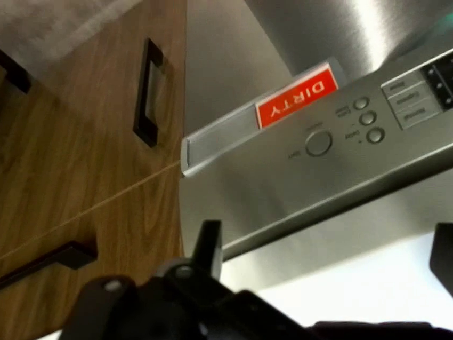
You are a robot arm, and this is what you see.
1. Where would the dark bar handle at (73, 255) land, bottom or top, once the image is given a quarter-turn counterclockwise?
bottom
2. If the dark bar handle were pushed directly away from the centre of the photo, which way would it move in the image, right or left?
left
